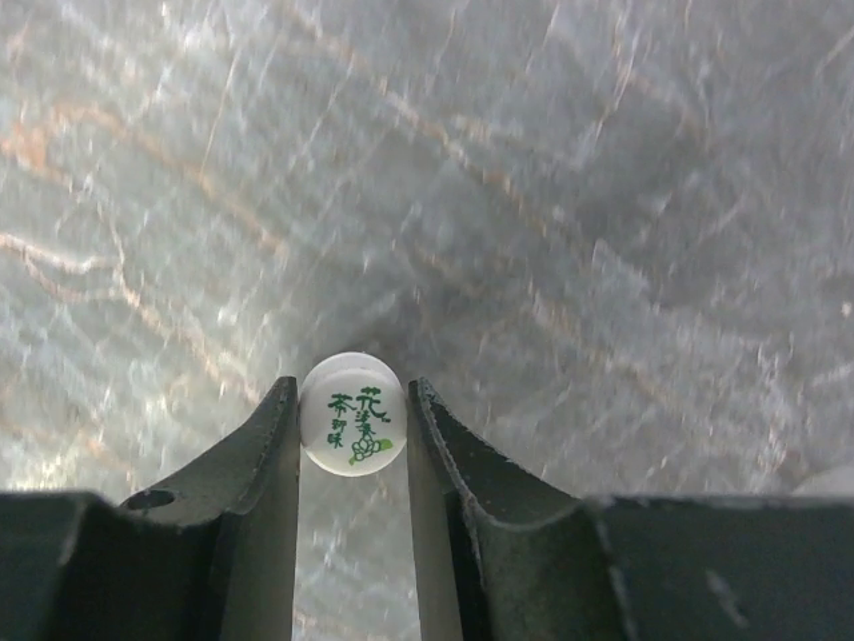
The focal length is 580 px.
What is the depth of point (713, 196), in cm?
15.2
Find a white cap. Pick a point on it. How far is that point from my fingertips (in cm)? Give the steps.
Where the fingertips would meet: at (356, 387), depth ≈ 15.0 cm
White cap: at (351, 393), depth ≈ 14.8 cm
Ahead = object depth − fingertip depth = 14.8 − 15.0 = -0.2 cm
Right of the fingertips ≈ -0.1 cm
Down from the fingertips ≈ 0.1 cm
Distance = √(ahead² + right² + down²) = √((-0.2)² + (-0.1)² + 0.1²) = 0.2 cm
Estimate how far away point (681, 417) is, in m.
0.173
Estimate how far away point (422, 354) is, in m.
0.165
